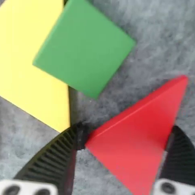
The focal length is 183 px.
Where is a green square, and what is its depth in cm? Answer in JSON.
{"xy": [85, 46], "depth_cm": 8.5}
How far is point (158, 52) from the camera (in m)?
0.10
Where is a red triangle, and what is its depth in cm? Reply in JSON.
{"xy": [135, 122], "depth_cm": 10.2}
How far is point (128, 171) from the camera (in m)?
0.12
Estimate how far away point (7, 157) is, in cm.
12.9
